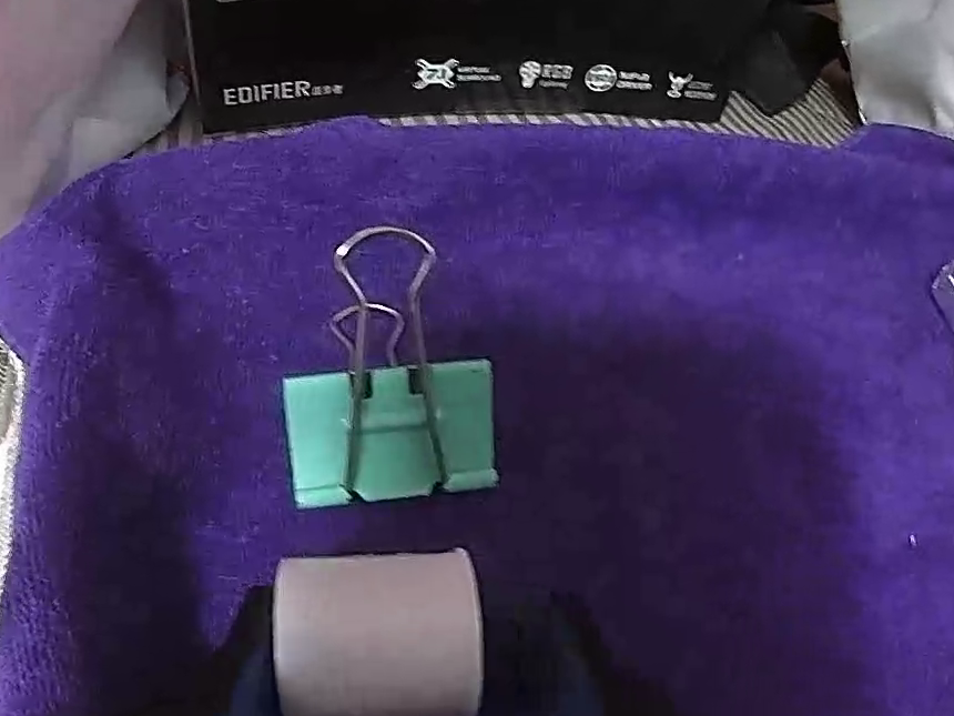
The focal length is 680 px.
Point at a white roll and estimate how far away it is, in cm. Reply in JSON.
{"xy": [373, 638], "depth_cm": 9.8}
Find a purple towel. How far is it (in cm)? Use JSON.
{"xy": [743, 443], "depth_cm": 15.4}
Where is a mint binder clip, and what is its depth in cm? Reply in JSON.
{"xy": [385, 433], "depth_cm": 13.3}
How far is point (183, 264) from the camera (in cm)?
14.9
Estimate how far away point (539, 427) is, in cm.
15.2
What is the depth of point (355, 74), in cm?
20.3
